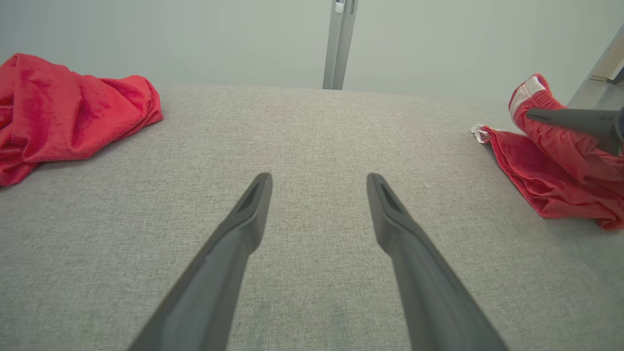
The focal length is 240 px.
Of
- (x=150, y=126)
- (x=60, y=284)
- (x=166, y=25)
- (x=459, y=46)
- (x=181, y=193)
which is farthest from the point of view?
(x=459, y=46)

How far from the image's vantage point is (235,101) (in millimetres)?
331

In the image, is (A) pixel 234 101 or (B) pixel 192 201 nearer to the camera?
(B) pixel 192 201

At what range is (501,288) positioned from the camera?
165mm

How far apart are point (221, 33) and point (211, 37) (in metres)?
0.028

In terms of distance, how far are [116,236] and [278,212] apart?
0.377ft

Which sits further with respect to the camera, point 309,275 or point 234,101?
point 234,101

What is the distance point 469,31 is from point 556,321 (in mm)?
843

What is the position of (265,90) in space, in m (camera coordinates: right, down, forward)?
(-0.071, -0.123, 0.375)

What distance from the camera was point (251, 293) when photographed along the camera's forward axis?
0.147 metres

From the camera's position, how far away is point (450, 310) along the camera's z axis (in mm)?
56

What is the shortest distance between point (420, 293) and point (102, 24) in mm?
786

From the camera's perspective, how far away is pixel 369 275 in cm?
16.3

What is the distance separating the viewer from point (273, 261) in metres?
0.163

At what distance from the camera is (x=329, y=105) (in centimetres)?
35.0

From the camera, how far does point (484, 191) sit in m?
0.238

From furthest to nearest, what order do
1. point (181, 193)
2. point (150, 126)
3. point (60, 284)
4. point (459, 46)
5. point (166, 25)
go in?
point (459, 46) → point (166, 25) → point (150, 126) → point (181, 193) → point (60, 284)

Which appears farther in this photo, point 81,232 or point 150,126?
point 150,126

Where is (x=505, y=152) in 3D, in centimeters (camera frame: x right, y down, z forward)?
(22.2, -1.8, 26.6)

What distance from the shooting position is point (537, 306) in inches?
6.17

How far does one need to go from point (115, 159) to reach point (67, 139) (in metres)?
0.039

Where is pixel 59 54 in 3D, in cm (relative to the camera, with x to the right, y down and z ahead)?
(-61.0, -27.6, 53.9)

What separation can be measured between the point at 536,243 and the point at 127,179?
35.5 centimetres
